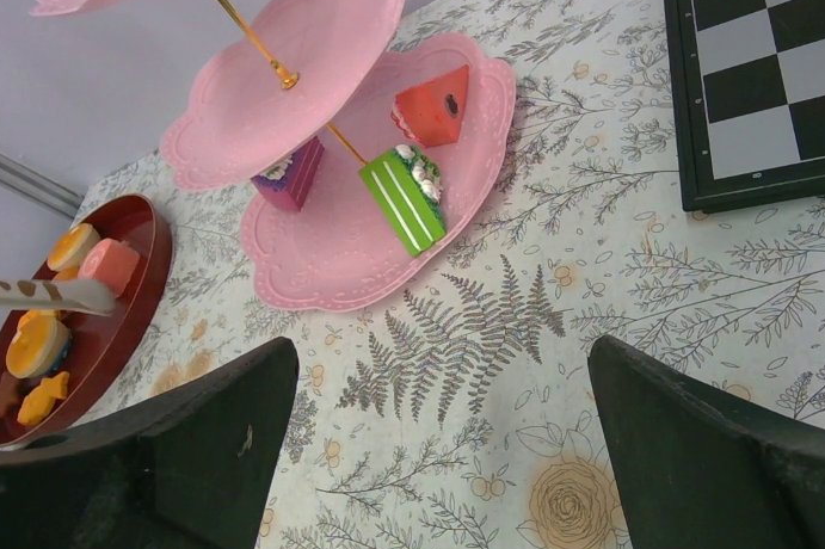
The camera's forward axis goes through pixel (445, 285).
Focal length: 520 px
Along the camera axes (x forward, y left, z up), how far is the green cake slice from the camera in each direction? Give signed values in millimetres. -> 344, 30, 72
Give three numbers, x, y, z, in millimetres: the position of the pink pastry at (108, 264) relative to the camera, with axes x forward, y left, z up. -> 549, 362, 22
